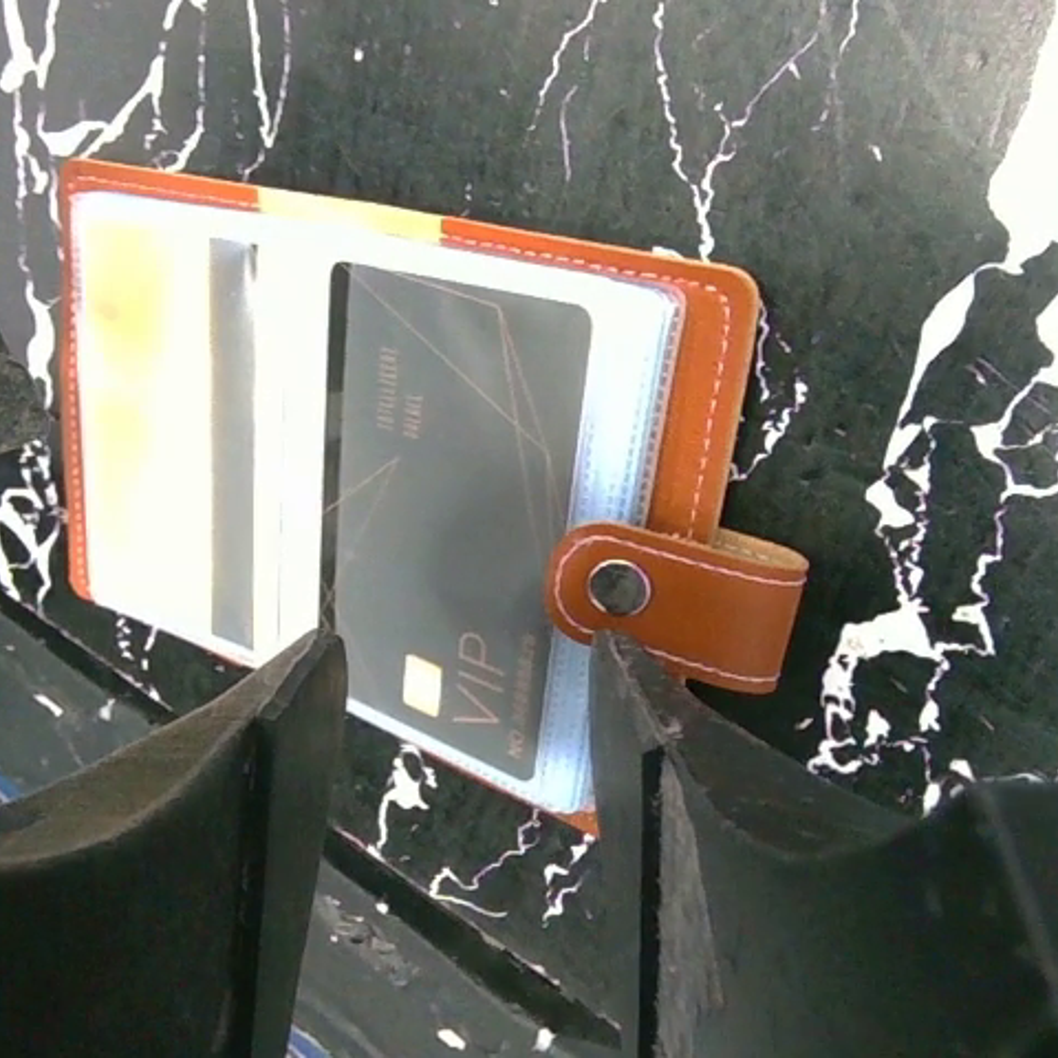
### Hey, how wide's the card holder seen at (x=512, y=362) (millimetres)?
98

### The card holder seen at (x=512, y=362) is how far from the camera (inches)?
6.1

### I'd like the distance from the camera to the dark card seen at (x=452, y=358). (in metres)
0.160

